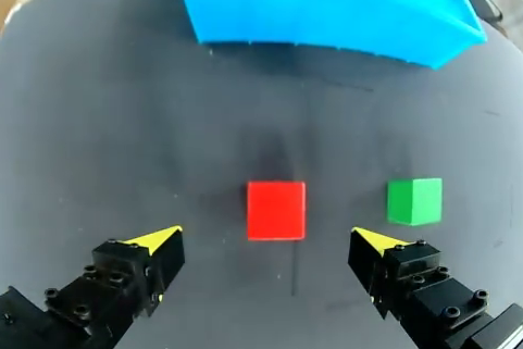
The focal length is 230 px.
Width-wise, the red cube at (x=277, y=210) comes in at 3.0 cm.
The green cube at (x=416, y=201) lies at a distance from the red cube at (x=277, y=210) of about 8.9 cm.
